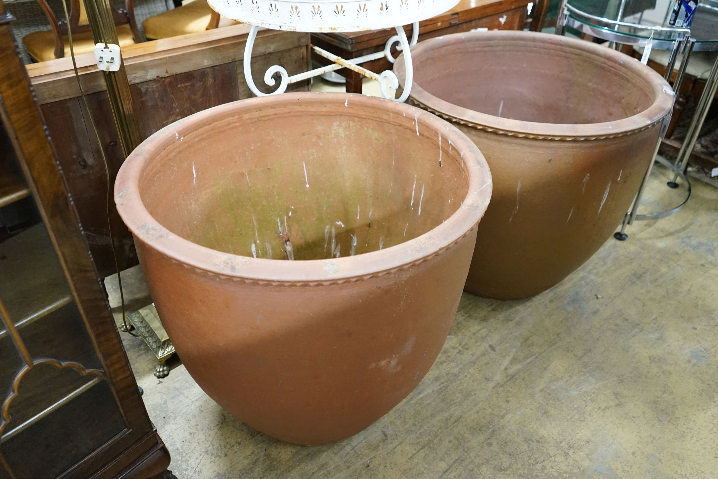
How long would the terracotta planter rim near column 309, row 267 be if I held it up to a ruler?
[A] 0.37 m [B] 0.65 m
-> B
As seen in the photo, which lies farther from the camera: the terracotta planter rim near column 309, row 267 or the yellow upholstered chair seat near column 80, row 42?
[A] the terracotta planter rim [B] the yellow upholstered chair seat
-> B
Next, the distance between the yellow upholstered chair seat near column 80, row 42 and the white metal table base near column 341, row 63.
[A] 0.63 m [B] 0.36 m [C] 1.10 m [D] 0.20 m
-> C
